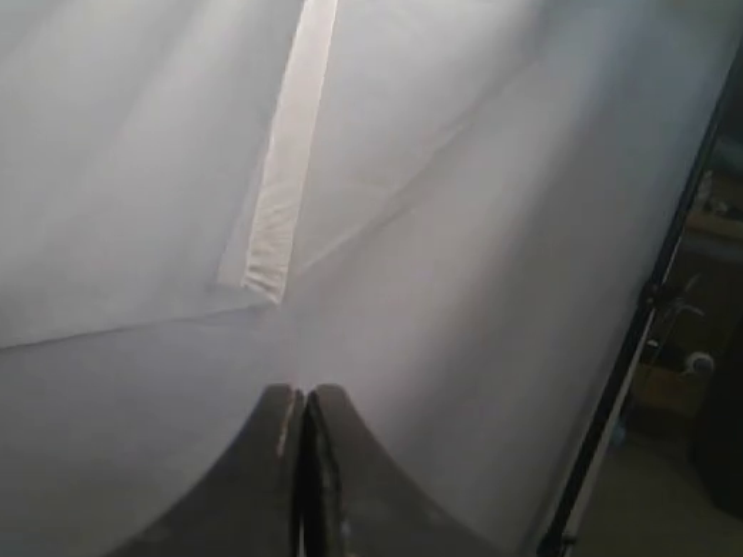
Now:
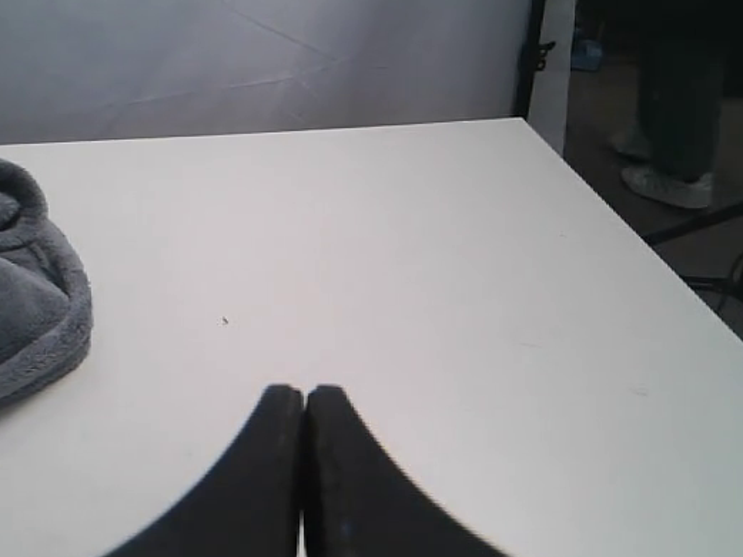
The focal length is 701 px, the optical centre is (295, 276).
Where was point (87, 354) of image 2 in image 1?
out of view
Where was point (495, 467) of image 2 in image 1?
out of view
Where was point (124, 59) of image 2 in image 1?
[156, 445]
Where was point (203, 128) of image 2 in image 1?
hidden
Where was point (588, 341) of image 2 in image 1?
out of view
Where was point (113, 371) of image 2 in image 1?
out of view
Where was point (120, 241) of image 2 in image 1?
out of view
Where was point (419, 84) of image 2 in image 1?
hidden
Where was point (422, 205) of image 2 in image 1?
out of view
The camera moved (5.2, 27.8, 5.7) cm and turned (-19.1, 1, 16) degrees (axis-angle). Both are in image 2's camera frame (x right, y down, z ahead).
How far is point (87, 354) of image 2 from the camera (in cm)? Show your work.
Same point in image 1: out of view, so can't triangulate
Estimated depth ≈ 40.6 cm
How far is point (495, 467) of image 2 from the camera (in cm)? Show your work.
Same point in image 1: out of view, so can't triangulate
Estimated depth ≈ 34.2 cm
